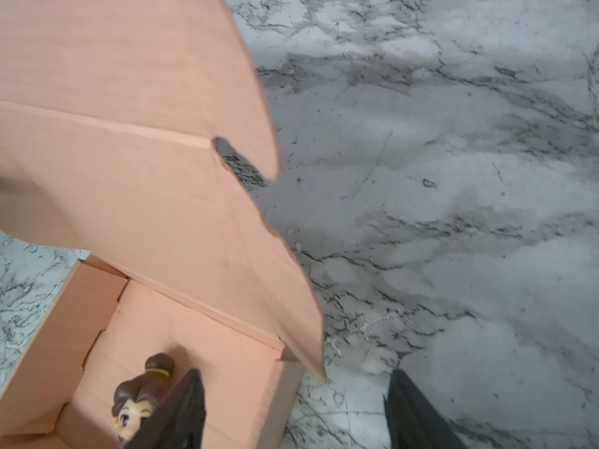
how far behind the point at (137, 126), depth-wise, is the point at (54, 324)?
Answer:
The point at (54, 324) is farther from the camera than the point at (137, 126) by 110 mm.
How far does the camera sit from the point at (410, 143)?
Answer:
Looking through the camera, the point at (410, 143) is about 212 mm away.
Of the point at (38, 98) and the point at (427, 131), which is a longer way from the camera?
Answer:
For the point at (38, 98) versus the point at (427, 131), the deeper object is the point at (427, 131).
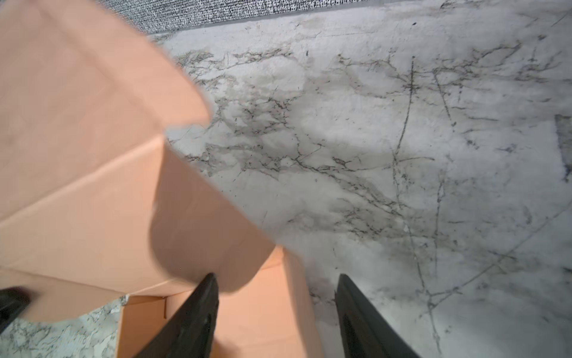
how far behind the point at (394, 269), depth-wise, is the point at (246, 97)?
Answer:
The point at (246, 97) is farther from the camera than the point at (394, 269) by 118 mm.
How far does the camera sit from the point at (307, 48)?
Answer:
Looking through the camera, the point at (307, 48) is about 252 mm away.
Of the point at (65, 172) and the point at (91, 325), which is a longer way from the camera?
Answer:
For the point at (65, 172) versus the point at (91, 325), the deeper object is the point at (91, 325).
